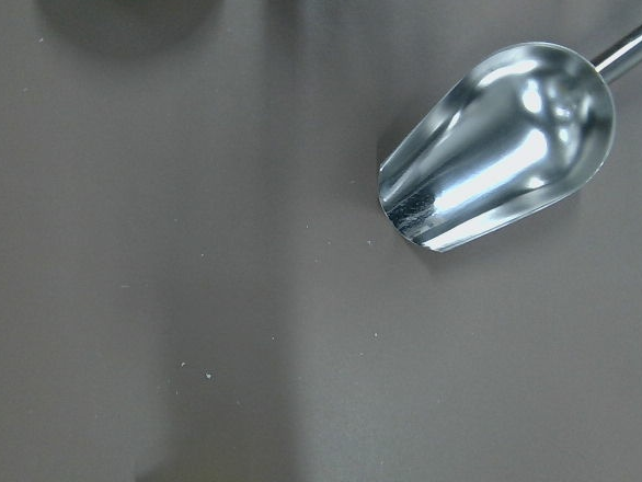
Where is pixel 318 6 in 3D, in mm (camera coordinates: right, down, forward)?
(-2, -162, 346)

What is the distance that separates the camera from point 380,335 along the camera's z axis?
1.130 feet

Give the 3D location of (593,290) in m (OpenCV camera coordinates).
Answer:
(0.183, 0.033, 0.339)

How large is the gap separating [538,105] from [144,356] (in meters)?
0.307

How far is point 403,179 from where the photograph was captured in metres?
0.329

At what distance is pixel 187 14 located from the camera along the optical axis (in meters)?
0.349

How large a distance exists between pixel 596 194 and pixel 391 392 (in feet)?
0.631

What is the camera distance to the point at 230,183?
0.348 metres

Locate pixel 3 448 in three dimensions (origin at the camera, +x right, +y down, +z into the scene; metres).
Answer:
(-0.220, 0.144, 0.353)

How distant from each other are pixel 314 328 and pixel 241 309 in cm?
5.2

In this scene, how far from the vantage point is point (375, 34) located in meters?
0.345

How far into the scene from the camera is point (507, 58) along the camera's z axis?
0.308m

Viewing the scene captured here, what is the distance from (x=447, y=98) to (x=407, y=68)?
0.148 ft

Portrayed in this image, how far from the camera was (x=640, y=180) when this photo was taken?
0.338 metres

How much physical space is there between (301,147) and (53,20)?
19.6 cm

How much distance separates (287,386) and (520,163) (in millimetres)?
211

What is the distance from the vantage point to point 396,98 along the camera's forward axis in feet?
1.130

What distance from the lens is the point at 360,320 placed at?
0.345 meters
